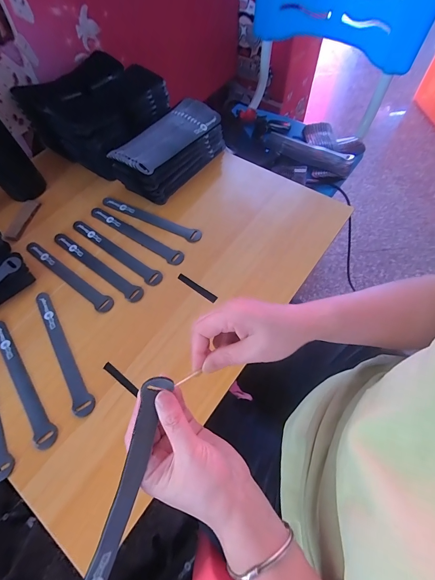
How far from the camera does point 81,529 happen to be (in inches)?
11.67

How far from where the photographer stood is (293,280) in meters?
0.441

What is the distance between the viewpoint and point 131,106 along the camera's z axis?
21.68 inches

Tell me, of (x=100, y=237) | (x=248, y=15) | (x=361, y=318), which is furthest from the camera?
(x=248, y=15)

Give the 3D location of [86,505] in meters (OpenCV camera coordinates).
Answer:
(-0.142, 0.233, 0.307)

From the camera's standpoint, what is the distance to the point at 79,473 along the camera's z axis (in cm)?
32.1

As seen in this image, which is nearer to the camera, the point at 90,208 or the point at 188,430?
the point at 188,430

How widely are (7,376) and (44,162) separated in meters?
0.479

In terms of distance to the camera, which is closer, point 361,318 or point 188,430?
point 188,430

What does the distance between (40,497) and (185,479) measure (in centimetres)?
21.3

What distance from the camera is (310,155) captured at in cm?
68.8

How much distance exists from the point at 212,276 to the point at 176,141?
26.1 centimetres

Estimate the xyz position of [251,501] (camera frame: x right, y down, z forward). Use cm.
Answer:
(2.7, 16.9, 22.9)

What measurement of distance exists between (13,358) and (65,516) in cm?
21.3

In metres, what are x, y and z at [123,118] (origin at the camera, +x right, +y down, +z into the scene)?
(-0.183, -0.335, 0.541)

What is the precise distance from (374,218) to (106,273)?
4.090 ft

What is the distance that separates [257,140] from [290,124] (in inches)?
4.53

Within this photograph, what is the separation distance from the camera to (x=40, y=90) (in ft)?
1.827

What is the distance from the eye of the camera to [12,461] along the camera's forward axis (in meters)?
0.334

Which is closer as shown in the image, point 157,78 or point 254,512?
point 254,512

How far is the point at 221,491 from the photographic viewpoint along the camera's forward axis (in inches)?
8.38

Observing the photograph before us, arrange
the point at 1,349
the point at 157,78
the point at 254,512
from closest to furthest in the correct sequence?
the point at 254,512 → the point at 1,349 → the point at 157,78

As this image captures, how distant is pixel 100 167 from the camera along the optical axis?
537 millimetres
